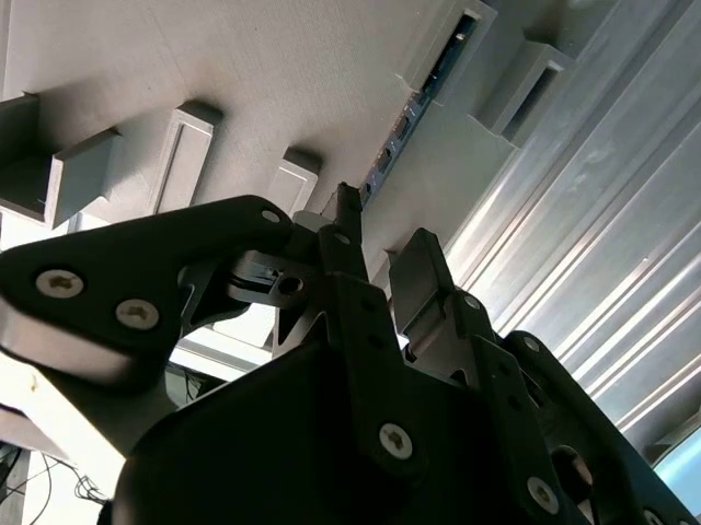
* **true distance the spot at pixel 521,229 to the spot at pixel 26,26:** 0.23 meters.
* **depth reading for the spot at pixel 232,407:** 0.07 meters.
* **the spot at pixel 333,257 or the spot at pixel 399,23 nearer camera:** The spot at pixel 333,257.
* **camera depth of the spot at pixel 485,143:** 0.19 meters.
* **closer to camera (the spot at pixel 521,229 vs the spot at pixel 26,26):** The spot at pixel 26,26.
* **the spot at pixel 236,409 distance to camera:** 0.07 meters.
